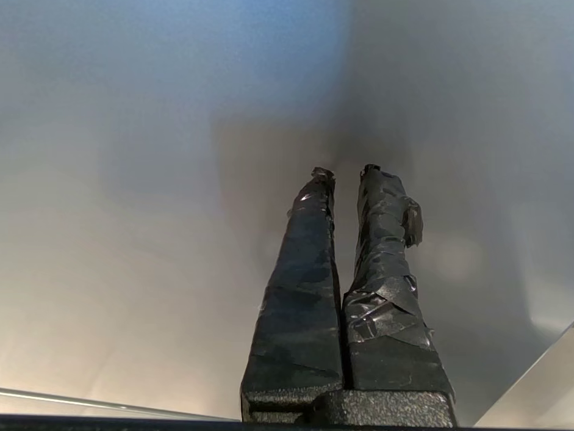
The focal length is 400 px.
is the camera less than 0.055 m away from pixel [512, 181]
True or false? False
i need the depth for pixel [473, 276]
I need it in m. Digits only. 0.162
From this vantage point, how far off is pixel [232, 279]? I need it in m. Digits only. 0.181
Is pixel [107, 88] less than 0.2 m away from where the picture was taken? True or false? True
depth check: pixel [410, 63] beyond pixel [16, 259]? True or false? False
